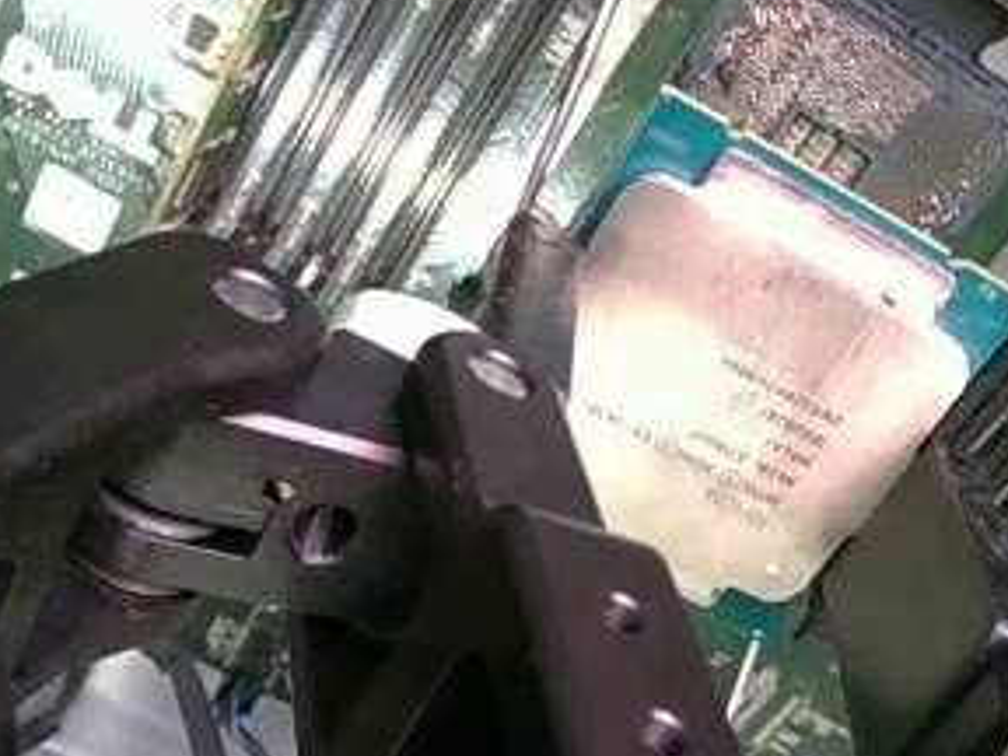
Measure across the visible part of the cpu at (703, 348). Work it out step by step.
Real size ~ 4.4 cm
Edge pixels: (575, 269), (902, 472)
Size in the image = sqrt((902 - 575)**2 + (472 - 269)**2) = 385 px
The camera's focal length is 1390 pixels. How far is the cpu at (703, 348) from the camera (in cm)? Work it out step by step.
Depth = focal length * real size / size in the image = 1390 * 4.4 / 385 = 15.9 cm
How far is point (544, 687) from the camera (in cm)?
8.1
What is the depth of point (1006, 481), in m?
0.241
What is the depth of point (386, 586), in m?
0.112
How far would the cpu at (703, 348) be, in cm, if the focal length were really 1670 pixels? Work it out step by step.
Depth = focal length * real size / size in the image = 1670 * 4.4 / 385 = 19.1 cm
